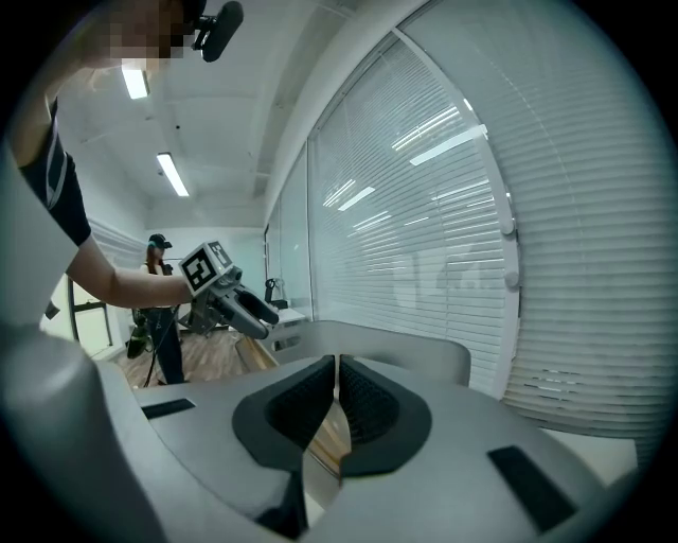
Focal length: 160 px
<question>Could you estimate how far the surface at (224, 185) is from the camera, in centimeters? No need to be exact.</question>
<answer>313 cm</answer>
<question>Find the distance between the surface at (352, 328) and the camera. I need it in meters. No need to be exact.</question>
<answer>0.39 m</answer>
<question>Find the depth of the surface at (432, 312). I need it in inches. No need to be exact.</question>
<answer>17 in</answer>
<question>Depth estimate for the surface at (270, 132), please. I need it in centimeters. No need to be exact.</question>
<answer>210 cm</answer>
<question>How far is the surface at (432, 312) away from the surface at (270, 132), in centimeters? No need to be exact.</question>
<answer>336 cm</answer>
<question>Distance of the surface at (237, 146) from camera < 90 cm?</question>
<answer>no</answer>
